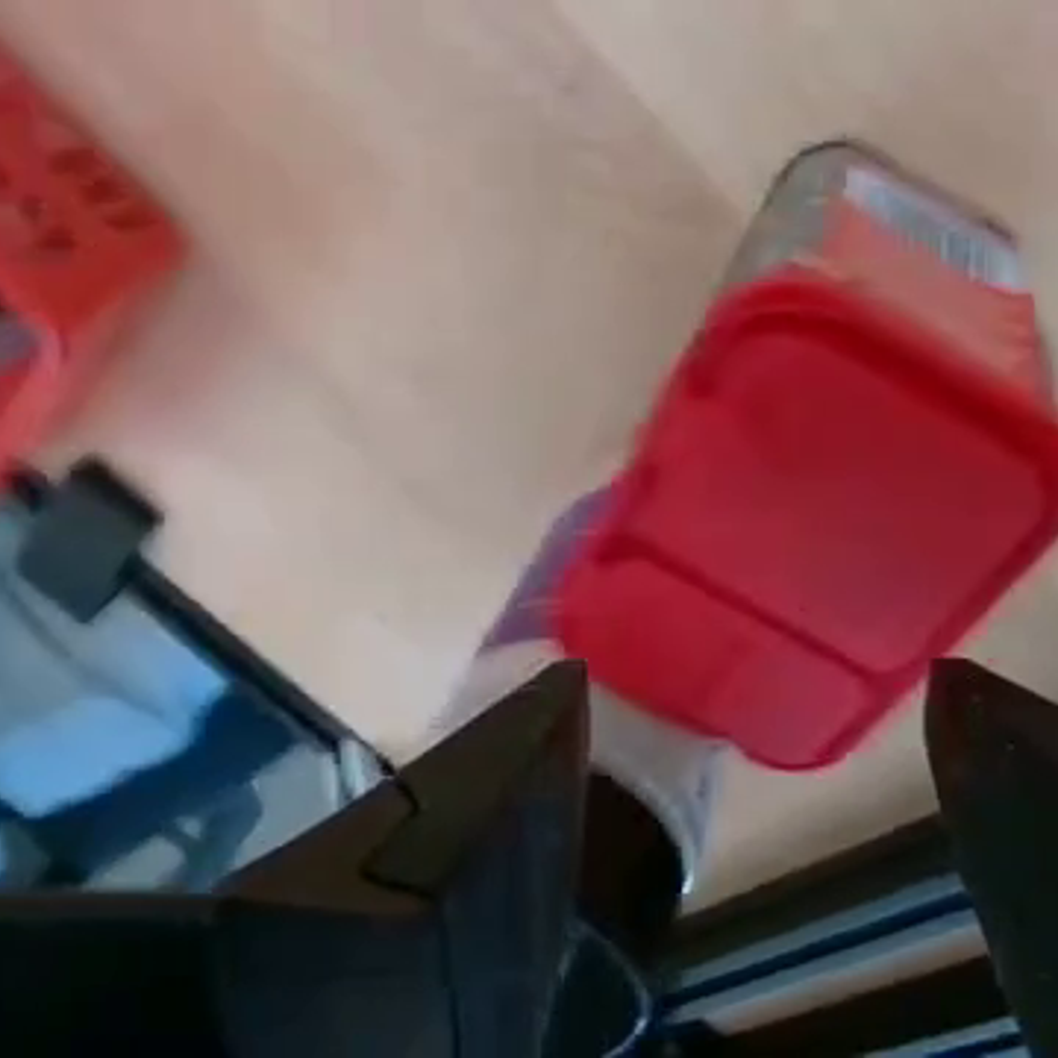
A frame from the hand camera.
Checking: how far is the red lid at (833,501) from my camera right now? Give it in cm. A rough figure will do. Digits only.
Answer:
11
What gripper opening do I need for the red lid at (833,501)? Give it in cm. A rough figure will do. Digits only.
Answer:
5
